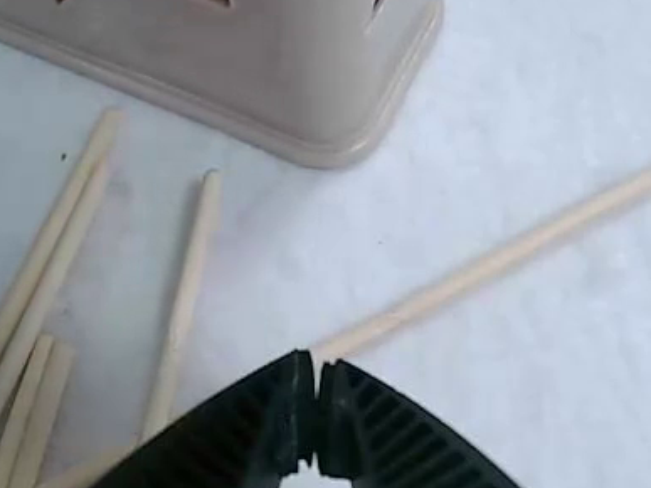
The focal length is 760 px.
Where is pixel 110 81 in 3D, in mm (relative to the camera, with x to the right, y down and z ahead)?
(-63, -48, 229)

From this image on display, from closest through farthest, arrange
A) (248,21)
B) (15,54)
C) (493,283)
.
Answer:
(248,21), (493,283), (15,54)

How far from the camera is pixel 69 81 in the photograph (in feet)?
0.77

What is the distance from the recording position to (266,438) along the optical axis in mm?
112

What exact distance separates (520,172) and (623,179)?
2.7 cm

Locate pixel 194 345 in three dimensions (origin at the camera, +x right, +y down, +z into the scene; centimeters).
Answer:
(-3.4, 2.7, 19.8)

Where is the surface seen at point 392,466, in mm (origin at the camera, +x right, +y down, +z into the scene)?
(9, 31, 106)

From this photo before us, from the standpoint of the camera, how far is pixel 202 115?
220mm

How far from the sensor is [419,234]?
0.20 m

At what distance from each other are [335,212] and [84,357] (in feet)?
0.25

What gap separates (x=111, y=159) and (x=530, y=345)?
5.02 inches

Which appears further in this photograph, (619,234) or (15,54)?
(15,54)

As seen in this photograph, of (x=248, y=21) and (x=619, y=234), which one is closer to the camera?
(x=248, y=21)

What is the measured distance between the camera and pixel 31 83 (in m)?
0.23

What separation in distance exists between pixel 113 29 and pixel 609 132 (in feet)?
0.45

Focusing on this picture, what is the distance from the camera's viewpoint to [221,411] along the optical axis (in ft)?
0.39

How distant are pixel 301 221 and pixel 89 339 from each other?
0.211 ft

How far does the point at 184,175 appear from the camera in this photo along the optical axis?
0.22 m

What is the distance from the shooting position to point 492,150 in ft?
0.70

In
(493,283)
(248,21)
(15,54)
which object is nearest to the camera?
(248,21)

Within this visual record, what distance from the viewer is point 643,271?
196 millimetres

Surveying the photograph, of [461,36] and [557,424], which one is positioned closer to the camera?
[557,424]
